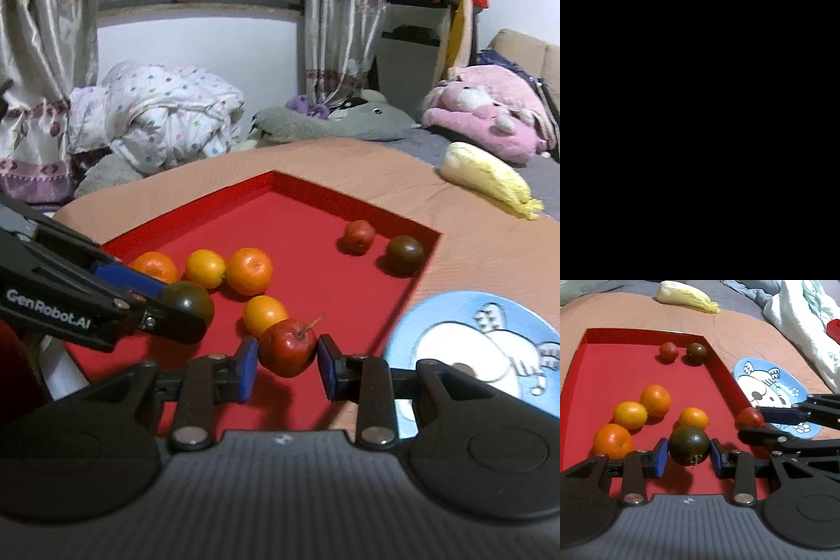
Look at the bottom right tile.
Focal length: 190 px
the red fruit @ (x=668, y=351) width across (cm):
3.2
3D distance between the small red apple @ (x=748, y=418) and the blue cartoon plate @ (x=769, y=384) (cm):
22.2
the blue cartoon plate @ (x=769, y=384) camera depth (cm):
37.0
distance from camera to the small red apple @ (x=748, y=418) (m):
0.183
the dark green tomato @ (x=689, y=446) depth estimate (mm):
137
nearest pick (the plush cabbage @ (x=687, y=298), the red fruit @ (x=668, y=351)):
red fruit
